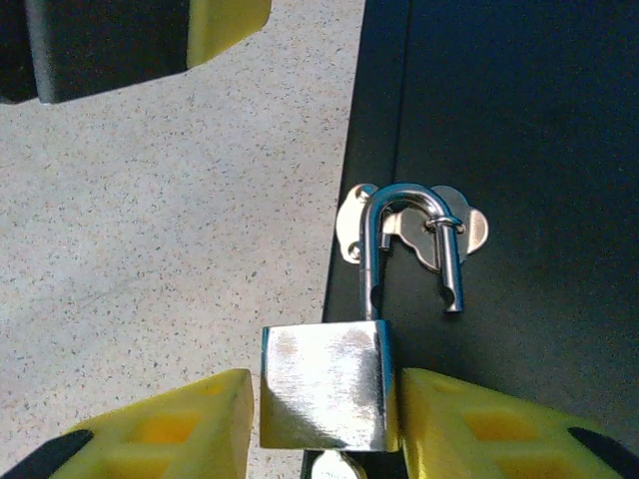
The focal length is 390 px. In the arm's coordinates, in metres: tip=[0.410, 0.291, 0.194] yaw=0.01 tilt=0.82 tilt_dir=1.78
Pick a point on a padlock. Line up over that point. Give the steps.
Padlock: at (323, 384)
Where the gripper would land: (326, 388)
Error right in the picture ≈ 0.001 m
Error up in the picture ≈ 0.001 m
Picture right, in the arm's axes = (cos(yaw), sin(yaw)) = (cos(0.01), sin(0.01)) = (1.000, 0.010)
Picture up, in the arm's axes = (-sin(yaw), cos(yaw)) = (-0.010, 1.000)
Move = error right · picture right + error up · picture up = 0.001 · (1.000, 0.010) + 0.001 · (-0.010, 1.000) = (0.001, 0.001) m
New position = tip + move = (0.410, 0.291) + (0.001, 0.001) = (0.411, 0.292) m
Distance to move = √(0.001² + 0.001²) = 0.001 m
Already lined up (within 0.02 m)? 0.001 < 0.02, so yes
